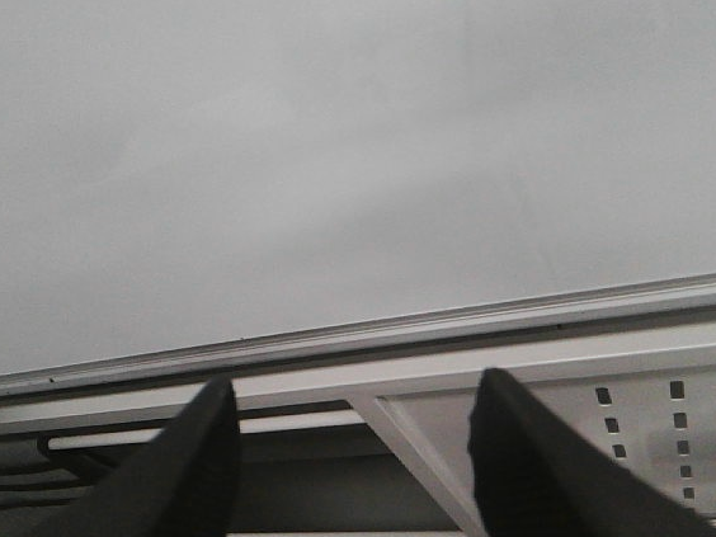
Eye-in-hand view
Give me the depth of point (587, 268). (Unit: cm) Leave out the unit.
Answer:
28
Give me the depth of the board @ (328, 125). (Unit: cm) Leave out the unit.
Answer:
23
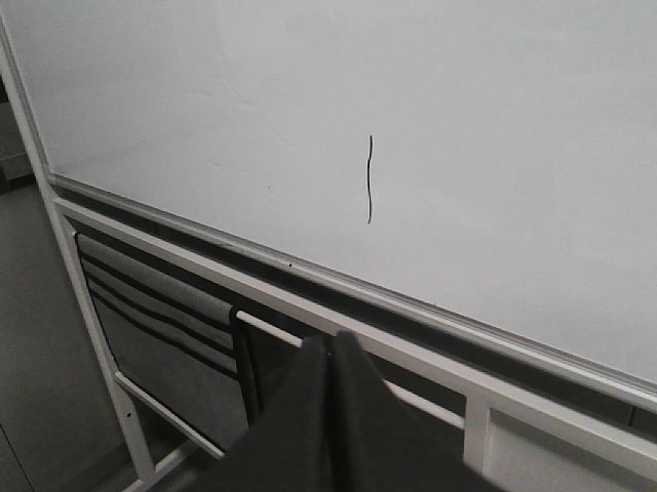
Give me the depth of the grey striped cloth @ (155, 319). (Unit: cm) Leave out the unit.
Answer:
74
Give me the depth of point (578, 453). (Unit: cm) Leave out the unit.
Answer:
37
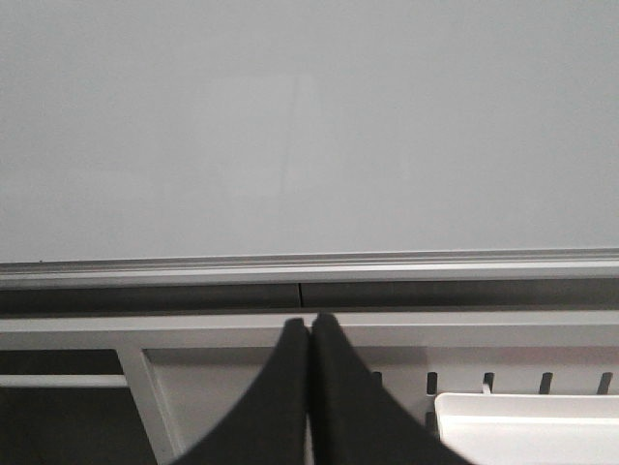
Give me the depth of the board @ (310, 125). (Unit: cm) Leave out the unit.
Answer:
26
Give me the depth of point (33, 221). (Unit: cm) Leave out the unit.
Answer:
30
